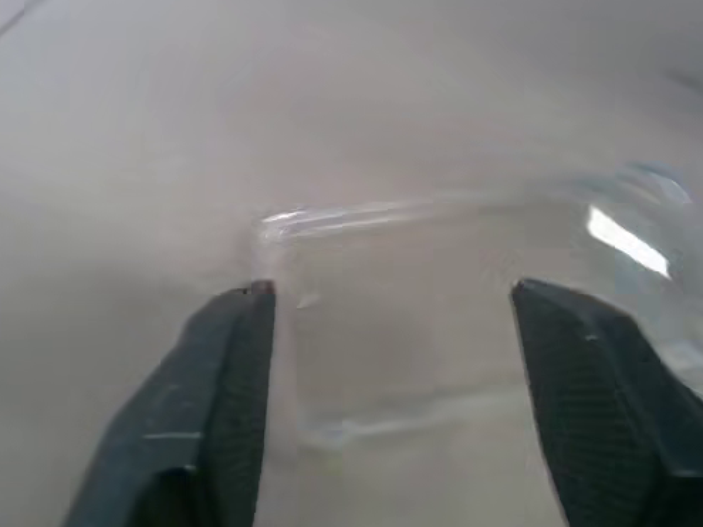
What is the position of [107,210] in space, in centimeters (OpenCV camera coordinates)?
(-6.5, -1.4, 14.8)

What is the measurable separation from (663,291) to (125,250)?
0.143 meters

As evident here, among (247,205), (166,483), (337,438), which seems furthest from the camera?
(247,205)

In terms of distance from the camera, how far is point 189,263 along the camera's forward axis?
0.468 feet

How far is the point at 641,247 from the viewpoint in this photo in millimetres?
157

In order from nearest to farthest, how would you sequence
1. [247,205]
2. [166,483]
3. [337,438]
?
[166,483] → [337,438] → [247,205]

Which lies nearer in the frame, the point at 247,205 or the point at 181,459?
the point at 181,459

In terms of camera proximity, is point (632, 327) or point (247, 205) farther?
point (247, 205)

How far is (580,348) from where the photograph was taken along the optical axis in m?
0.074

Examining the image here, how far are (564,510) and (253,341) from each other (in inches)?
1.96

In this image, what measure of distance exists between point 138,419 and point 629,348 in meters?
0.060

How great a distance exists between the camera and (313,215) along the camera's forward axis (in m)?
0.154

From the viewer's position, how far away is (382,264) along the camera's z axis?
0.147 meters

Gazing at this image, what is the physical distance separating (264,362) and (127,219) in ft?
0.266

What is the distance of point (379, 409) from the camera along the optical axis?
0.120 m

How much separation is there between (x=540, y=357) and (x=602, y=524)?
0.028m

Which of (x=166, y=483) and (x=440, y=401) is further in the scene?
(x=440, y=401)

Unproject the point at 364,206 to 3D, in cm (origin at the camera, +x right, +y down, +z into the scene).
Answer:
(0.3, -1.6, 15.6)

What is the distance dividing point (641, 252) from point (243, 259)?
0.109 meters

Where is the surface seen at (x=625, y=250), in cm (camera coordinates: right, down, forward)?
(7.6, -0.4, 15.6)

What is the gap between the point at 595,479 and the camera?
6.9 cm

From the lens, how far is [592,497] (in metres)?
0.070

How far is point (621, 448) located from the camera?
0.063 meters
